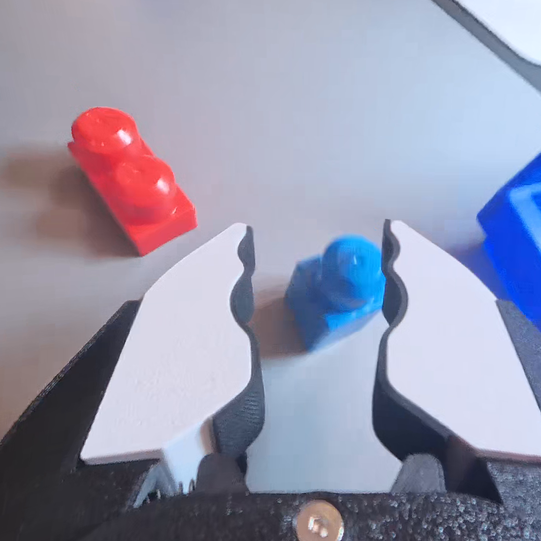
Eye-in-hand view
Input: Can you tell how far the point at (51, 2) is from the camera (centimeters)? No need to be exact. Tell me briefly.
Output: The camera is separated from the point at (51, 2) by 26cm.
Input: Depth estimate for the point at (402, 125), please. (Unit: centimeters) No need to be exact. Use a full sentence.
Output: Looking through the camera, the point at (402, 125) is about 25cm away.
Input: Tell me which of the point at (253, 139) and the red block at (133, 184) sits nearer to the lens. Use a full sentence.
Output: Of the point at (253, 139) and the red block at (133, 184), nearest the camera position is the red block at (133, 184).
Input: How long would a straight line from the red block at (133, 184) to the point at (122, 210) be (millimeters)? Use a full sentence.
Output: The point at (122, 210) lies at a distance from the red block at (133, 184) of about 18mm.
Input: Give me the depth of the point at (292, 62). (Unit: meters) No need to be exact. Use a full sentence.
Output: From where the picture was taken, the point at (292, 62) is about 0.27m away.
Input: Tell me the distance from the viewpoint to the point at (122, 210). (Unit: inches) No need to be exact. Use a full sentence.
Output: Relative to the camera, the point at (122, 210) sits at a depth of 7in.
